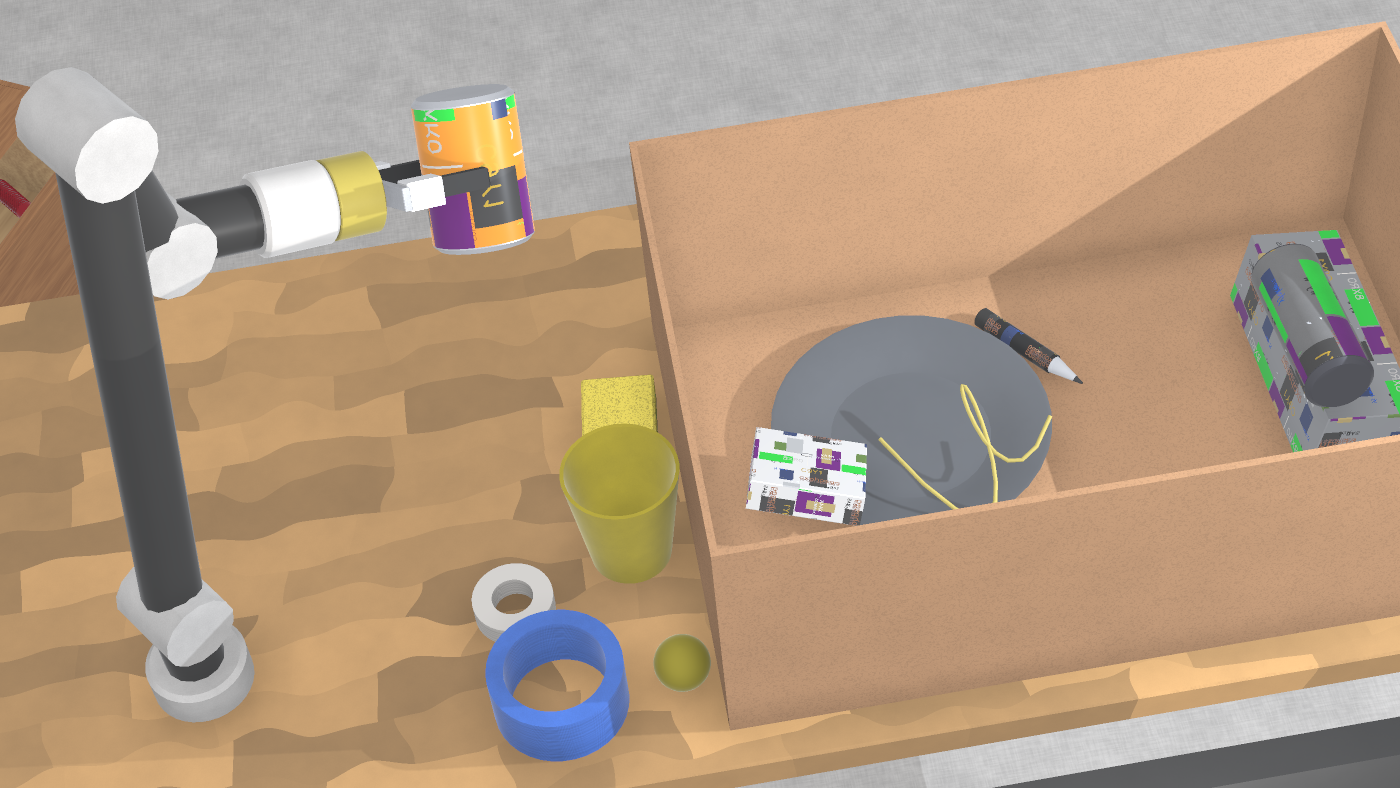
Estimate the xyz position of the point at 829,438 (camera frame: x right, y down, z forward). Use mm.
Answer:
(102, 35, 1897)

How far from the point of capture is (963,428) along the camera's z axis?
193.6 cm

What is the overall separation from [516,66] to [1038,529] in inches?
76.77

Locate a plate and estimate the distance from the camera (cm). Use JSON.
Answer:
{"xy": [920, 411], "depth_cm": 195.0}

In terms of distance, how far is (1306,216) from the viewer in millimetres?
2048

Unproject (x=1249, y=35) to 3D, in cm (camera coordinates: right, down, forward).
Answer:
(76.9, -50.2, 338.6)

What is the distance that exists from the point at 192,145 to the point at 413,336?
1454mm

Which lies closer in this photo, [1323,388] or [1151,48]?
[1323,388]

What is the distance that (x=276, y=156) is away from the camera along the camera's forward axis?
3366mm

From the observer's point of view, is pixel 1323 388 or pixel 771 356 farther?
pixel 771 356

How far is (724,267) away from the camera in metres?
1.983

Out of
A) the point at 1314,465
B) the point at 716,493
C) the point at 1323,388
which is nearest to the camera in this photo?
the point at 1314,465

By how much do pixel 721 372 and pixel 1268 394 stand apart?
1.451 ft

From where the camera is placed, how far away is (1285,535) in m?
1.699

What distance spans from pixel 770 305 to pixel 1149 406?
0.325 m

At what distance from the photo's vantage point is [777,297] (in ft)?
6.633

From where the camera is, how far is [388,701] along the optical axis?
1818mm

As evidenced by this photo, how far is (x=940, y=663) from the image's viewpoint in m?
1.756
